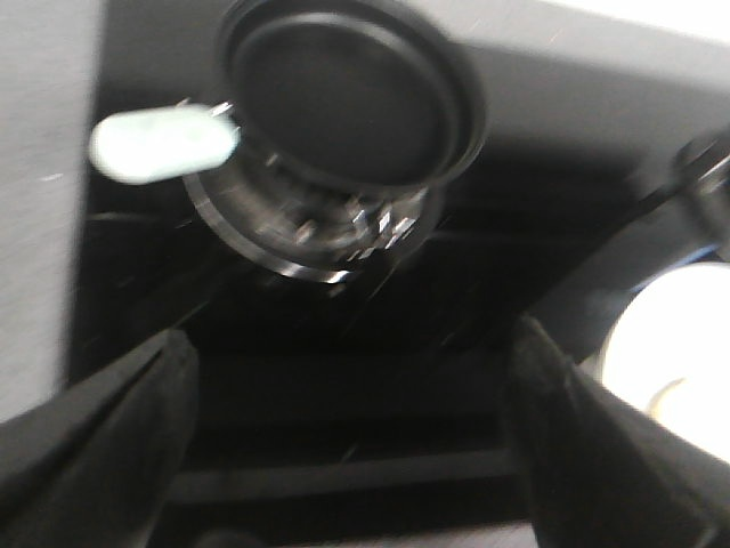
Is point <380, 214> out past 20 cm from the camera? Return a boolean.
true

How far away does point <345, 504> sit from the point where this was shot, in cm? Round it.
30 cm

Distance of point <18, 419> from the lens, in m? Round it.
0.07 m

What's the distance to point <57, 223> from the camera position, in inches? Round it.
13 in

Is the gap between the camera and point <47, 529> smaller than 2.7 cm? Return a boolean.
false

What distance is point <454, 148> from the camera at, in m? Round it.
0.34 m

